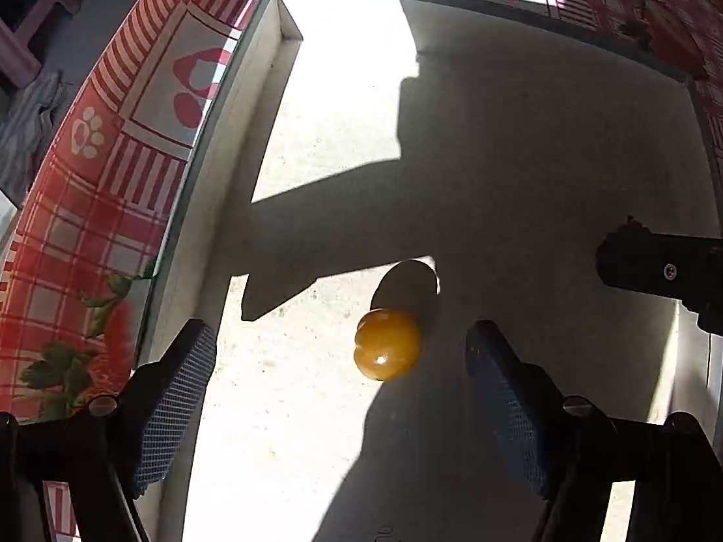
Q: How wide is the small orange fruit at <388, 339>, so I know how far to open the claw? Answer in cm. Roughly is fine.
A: 2
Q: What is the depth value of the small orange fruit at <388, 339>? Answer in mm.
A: 122
